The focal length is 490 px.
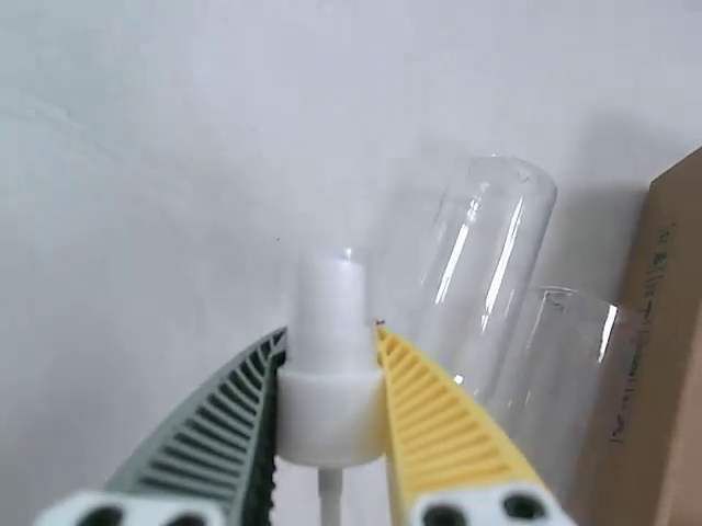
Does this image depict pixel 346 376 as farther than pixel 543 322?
No

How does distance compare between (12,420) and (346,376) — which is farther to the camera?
(12,420)

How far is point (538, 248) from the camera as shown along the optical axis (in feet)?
0.704

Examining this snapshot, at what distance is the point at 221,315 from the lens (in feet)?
0.669

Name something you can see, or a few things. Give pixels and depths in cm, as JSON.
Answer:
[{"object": "cardboard box", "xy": [669, 329], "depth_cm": 16.8}]

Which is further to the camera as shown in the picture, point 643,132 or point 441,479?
point 643,132

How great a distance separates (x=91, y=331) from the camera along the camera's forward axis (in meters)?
0.201

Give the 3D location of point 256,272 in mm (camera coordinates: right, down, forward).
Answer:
(-41, 3, 209)

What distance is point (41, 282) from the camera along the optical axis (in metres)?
0.205

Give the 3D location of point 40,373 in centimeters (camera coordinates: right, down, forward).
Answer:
(-12.3, 4.2, 19.6)

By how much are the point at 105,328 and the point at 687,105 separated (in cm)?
28.1

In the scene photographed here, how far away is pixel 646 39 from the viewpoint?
0.807ft

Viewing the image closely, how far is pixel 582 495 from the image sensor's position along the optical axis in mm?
188

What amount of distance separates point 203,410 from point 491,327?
5.43 inches

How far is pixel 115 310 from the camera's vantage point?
0.203m

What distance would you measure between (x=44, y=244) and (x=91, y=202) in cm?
2.6

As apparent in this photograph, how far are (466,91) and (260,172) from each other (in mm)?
104

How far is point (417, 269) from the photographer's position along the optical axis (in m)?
0.211
